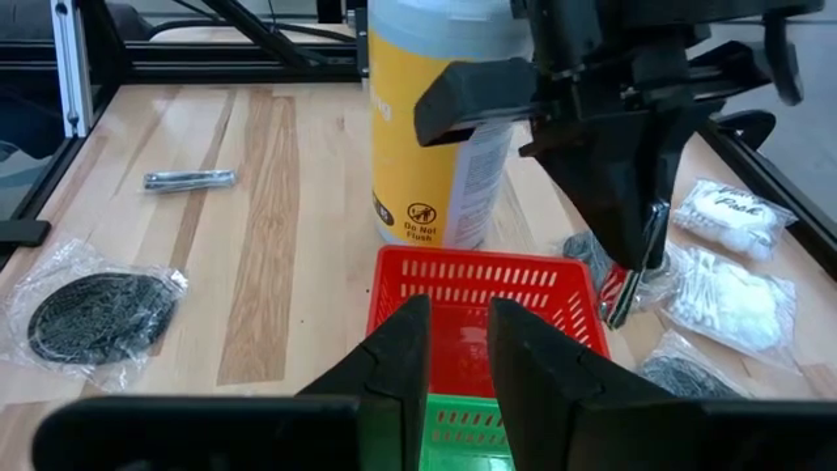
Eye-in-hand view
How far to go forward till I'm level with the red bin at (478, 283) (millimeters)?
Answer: 199 mm
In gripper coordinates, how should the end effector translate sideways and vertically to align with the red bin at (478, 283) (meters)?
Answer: Right 0.035 m, down 0.092 m
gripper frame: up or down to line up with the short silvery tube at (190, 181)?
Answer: Down
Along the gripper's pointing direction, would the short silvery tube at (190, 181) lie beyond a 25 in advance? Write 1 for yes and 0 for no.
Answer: 0
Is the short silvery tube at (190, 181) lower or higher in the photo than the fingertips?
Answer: Higher
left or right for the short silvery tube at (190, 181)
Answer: Left
